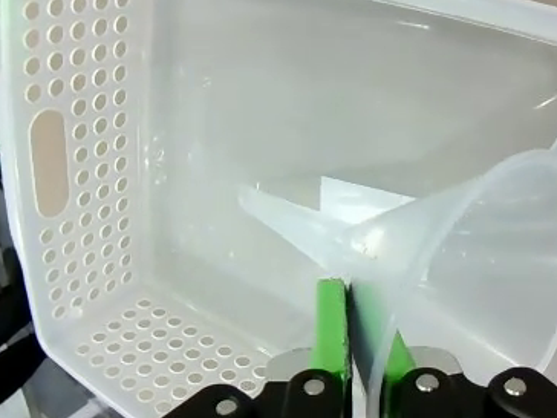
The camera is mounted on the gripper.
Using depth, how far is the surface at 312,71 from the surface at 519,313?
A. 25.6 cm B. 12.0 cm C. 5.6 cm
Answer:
B
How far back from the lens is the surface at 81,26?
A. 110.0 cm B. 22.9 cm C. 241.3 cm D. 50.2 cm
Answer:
B
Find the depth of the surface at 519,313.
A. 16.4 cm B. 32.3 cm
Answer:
A
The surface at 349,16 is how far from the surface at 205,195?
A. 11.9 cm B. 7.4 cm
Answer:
A
